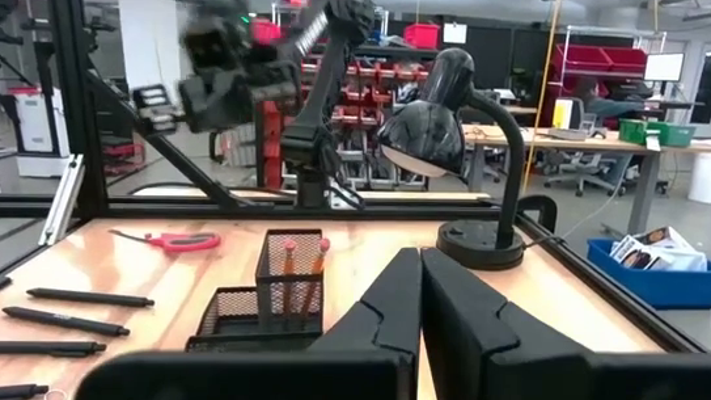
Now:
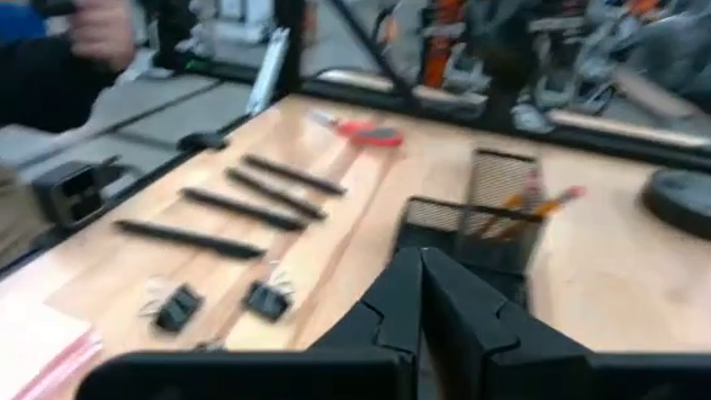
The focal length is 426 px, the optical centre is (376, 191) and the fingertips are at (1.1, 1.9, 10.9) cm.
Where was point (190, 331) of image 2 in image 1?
out of view
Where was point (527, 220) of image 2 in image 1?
[311, 282]
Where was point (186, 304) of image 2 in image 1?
out of view
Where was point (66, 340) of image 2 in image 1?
out of view
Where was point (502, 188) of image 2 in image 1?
[292, 259]
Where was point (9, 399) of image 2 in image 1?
out of view
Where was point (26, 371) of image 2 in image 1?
out of view
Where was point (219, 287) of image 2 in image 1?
out of view
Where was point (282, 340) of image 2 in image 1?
out of view
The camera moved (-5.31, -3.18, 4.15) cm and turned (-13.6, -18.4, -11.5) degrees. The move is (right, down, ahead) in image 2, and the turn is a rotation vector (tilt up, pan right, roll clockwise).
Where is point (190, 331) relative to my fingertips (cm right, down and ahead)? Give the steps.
In image 1: out of view, so can't triangulate
Depth ~ 29.6 cm
Right of the camera = (x - centre x) * depth / focal length = (190 - 376) * 29.6 / 426 = -12.9 cm
Down from the camera = (y - centre y) * depth / focal length = (331 - 191) * 29.6 / 426 = 9.7 cm
Offset = (right, down, depth) - fingertips = (-12.9, 9.7, 29.6) - (1.1, 1.9, 10.9) = (-14.0, 7.8, 18.7) cm
If I closed now, would that point be between the fingertips? no
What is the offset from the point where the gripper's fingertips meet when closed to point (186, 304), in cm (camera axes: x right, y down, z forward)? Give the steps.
In image 1: out of view, so can't triangulate
Depth ~ 30.7 cm
Right of the camera = (x - centre x) * depth / focal length = (186 - 376) * 30.7 / 426 = -13.7 cm
Down from the camera = (y - centre y) * depth / focal length = (304 - 191) * 30.7 / 426 = 8.1 cm
Offset = (right, down, depth) - fingertips = (-13.7, 8.1, 30.7) - (1.1, 1.9, 10.9) = (-14.8, 6.2, 19.8) cm
If I closed now, would that point be between the fingertips? no
